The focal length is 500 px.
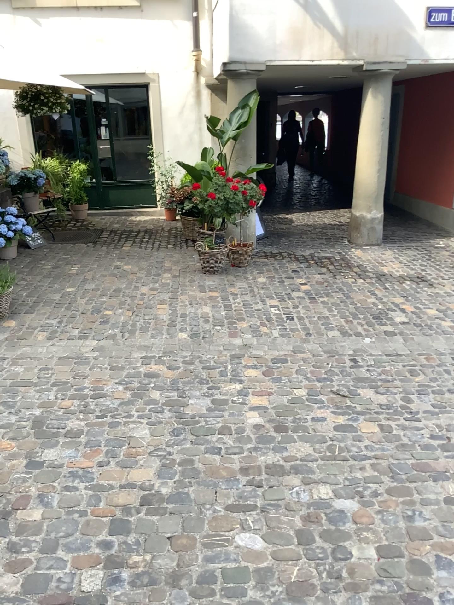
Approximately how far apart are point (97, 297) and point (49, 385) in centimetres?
173

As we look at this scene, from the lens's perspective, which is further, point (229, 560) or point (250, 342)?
point (250, 342)

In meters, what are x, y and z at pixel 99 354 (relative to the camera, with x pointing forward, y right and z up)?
(3.58, -0.90, -0.42)

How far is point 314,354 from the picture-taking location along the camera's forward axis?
12.0 feet

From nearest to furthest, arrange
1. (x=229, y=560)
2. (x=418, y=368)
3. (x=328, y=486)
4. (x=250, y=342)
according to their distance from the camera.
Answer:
(x=229, y=560) < (x=328, y=486) < (x=418, y=368) < (x=250, y=342)

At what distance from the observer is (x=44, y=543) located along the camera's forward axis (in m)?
1.94

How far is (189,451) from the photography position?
99.2 inches

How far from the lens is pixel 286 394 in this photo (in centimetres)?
308

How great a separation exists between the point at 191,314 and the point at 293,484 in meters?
2.30

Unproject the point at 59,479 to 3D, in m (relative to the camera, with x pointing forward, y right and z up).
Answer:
(2.29, -0.76, -0.84)

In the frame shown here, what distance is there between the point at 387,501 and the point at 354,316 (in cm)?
233

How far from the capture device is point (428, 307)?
180 inches

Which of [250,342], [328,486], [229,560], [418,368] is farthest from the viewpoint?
[250,342]

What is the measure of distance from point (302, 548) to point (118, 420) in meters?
1.24

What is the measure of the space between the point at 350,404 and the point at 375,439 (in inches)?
14.4

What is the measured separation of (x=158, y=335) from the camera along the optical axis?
12.9ft

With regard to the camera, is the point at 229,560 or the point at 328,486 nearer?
the point at 229,560

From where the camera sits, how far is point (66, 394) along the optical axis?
3.02m

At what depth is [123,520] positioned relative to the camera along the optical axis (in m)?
2.07

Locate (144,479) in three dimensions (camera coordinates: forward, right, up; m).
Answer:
(2.31, -0.38, -0.85)

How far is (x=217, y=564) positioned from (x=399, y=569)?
2.20 ft

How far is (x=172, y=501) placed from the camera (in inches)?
85.8
